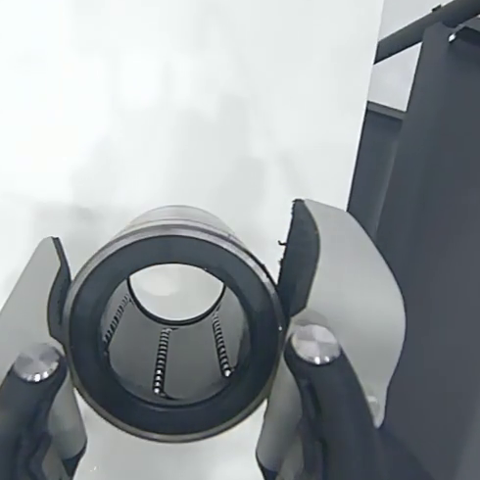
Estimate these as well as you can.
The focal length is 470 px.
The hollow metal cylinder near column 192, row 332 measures 4.8 centimeters across.
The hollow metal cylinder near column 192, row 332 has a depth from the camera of 14.2 centimeters.
